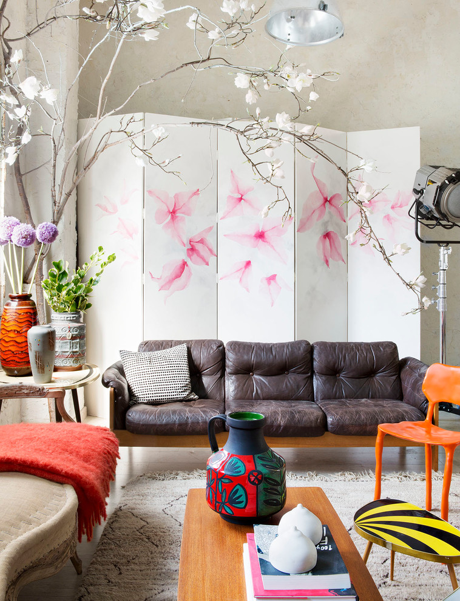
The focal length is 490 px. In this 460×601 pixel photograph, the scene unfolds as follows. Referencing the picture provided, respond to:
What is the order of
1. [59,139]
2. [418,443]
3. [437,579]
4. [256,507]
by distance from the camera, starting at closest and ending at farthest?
[256,507]
[437,579]
[418,443]
[59,139]

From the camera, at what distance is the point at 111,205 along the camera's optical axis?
408 cm

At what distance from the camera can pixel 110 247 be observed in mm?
4078

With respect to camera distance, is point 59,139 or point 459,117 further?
point 459,117

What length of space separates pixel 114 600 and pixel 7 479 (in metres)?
0.59

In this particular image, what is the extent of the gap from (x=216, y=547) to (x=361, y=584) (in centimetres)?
39

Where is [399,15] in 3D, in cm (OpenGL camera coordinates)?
(165, 277, -480)

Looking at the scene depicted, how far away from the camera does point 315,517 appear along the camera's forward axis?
1.27 metres

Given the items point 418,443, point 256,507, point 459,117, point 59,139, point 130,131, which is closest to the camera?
point 256,507

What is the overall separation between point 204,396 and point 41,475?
176 cm

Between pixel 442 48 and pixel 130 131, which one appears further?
pixel 442 48

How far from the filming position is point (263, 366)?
11.3 feet

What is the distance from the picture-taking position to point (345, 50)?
15.8 ft

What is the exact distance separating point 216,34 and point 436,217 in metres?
2.29

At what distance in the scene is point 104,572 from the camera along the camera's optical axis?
6.35ft

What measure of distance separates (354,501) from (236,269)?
213cm

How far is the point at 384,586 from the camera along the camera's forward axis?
1839 mm

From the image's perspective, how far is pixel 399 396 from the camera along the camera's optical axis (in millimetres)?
3424

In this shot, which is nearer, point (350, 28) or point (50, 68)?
point (50, 68)

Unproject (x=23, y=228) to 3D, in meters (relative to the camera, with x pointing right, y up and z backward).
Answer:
(-1.10, 0.38, -2.62)

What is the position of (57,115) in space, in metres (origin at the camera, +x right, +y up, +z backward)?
(-1.17, 1.26, -3.35)

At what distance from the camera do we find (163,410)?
2957mm

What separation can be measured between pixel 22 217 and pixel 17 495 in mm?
2596
